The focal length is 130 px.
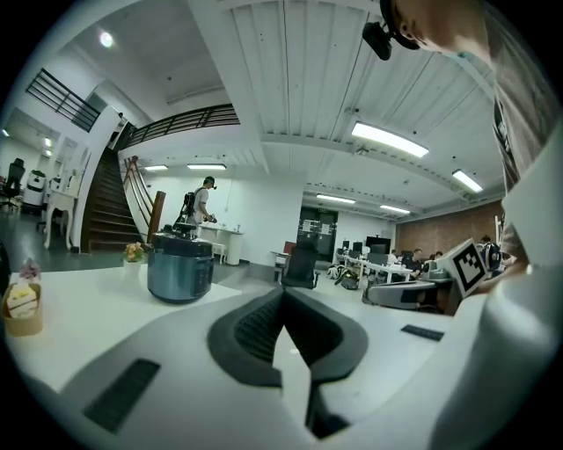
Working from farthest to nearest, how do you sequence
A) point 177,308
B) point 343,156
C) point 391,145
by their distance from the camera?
point 343,156 → point 391,145 → point 177,308

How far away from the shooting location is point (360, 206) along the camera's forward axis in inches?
175.64

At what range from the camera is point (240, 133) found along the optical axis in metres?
2.272

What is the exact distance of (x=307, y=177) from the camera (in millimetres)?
3638

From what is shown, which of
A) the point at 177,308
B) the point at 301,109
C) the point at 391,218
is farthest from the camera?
the point at 391,218

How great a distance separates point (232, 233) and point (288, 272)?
4.916 ft

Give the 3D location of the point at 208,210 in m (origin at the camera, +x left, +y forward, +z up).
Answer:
(2.028, 3.373, 0.353)

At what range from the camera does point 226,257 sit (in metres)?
2.905

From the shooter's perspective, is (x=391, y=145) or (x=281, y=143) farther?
(x=281, y=143)

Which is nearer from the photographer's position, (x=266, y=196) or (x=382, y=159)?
(x=382, y=159)

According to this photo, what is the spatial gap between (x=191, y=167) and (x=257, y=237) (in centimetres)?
260.4

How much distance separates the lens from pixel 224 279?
1884mm

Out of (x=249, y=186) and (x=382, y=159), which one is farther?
(x=249, y=186)

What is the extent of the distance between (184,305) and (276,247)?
2.825 m

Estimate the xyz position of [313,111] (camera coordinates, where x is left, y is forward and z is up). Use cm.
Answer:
(-46.1, 155.2, 162.5)

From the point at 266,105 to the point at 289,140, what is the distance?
72.1cm

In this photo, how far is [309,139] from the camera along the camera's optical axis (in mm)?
2089

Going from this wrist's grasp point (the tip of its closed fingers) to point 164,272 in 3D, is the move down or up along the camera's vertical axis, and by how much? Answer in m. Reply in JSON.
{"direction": "down", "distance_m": 0.110}

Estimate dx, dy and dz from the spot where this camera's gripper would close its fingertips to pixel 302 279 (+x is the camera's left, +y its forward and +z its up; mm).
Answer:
(-336, 2003, -902)

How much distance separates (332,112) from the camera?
4.900 feet

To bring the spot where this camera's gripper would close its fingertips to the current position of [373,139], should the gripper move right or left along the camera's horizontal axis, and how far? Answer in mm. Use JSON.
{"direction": "right", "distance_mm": 1181}

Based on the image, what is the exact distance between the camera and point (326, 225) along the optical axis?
519.0 centimetres

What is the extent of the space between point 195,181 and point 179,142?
123.4cm

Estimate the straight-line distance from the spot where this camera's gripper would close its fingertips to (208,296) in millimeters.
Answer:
556

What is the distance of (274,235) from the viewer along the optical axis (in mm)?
3205

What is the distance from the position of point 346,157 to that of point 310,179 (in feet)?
4.675

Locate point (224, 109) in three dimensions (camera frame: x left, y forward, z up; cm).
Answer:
(137.8, 247.5, 276.6)
